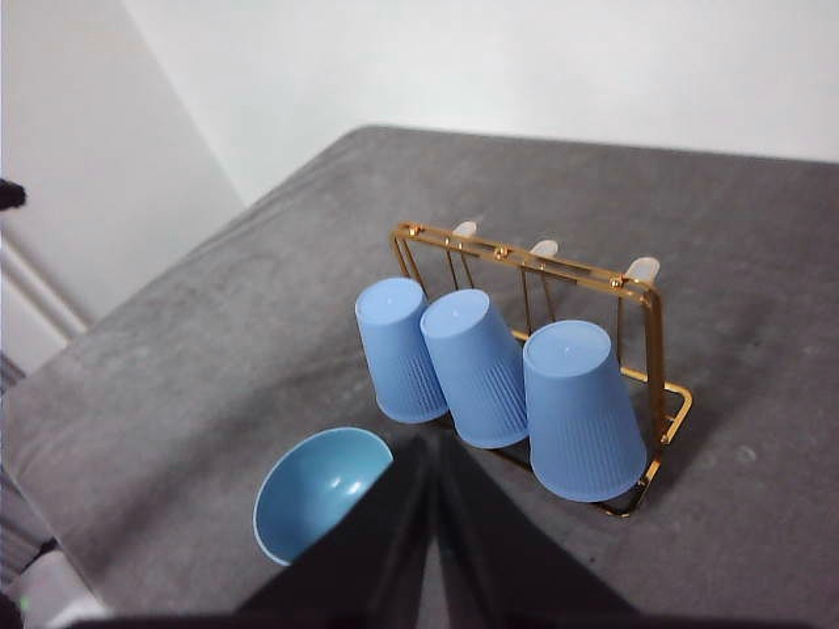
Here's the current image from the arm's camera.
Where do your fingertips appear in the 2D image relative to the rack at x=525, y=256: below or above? In the 2D image, the fingertips are below the rack at x=525, y=256.
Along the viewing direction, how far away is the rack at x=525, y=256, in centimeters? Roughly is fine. The rack at x=525, y=256 sits about 42 centimetres away.
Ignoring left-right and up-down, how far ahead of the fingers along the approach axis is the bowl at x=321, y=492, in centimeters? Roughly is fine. Close to 32 centimetres.
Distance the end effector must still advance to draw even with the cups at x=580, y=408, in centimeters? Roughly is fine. About 22 centimetres along the axis.
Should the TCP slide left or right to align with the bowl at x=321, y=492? Easy: left.
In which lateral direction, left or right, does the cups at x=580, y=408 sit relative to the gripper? Right for the cups at x=580, y=408.
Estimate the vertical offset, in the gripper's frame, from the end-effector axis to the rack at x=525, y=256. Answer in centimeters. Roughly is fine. Go 4 centimetres down.
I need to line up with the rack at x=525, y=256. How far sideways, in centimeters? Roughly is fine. Maybe 7 centimetres right.
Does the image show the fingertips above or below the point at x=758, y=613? The fingertips appear above the point at x=758, y=613 in the image.
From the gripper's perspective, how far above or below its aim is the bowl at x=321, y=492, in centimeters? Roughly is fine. Looks like 26 centimetres down.
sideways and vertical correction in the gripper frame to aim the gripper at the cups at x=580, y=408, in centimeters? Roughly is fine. It's 9 centimetres right and 12 centimetres down in the gripper's frame.
